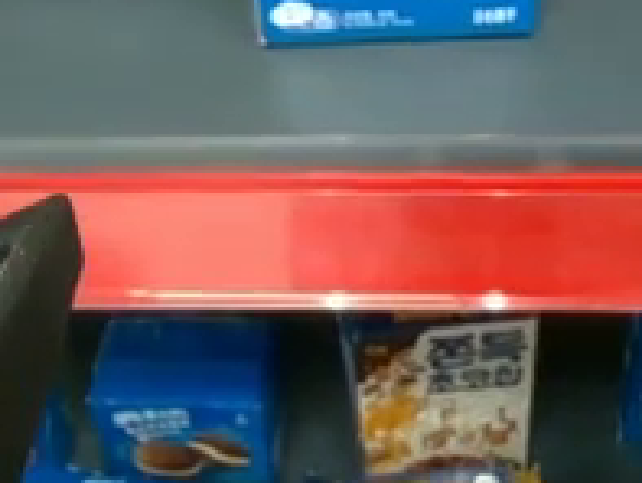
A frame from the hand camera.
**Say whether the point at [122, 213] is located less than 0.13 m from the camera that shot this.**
no

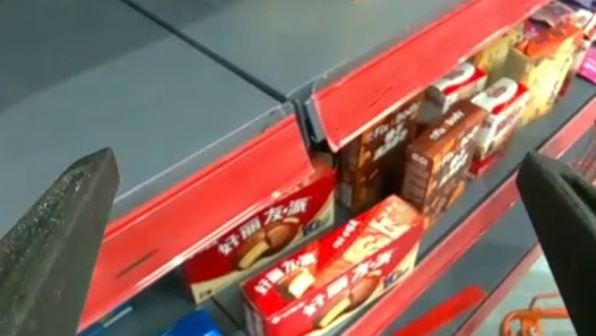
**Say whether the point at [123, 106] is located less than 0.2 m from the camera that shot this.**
no

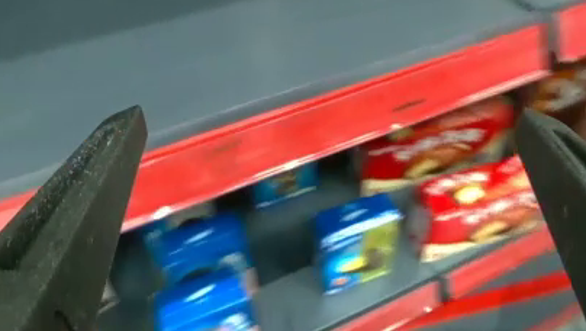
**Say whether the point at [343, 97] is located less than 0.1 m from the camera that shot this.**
no

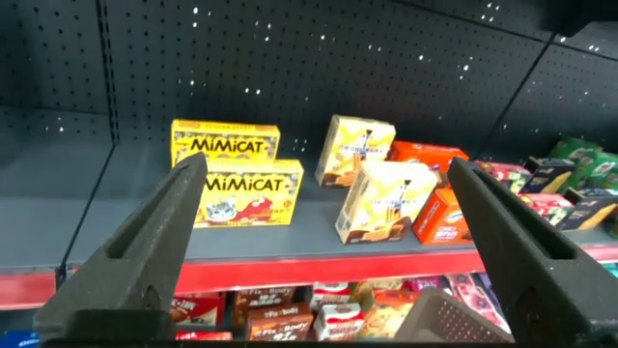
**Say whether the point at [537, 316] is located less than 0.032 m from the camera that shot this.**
no

